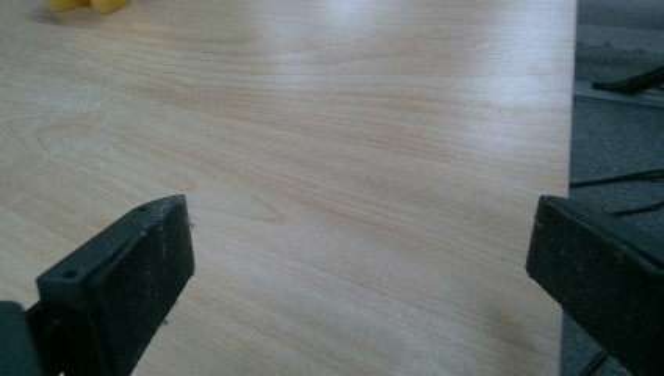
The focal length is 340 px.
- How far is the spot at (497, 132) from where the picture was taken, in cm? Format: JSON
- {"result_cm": 15.4}
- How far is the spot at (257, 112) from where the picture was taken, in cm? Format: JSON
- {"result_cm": 18.8}
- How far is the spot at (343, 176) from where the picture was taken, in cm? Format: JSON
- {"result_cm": 14.9}
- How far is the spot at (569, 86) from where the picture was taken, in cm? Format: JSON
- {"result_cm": 16.9}
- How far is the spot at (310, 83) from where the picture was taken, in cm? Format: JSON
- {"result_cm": 19.9}
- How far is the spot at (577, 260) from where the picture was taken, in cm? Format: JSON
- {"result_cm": 7.5}
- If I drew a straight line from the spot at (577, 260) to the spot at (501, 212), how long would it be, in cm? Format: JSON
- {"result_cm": 5.4}
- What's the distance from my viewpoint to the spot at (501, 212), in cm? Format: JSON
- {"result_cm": 12.8}
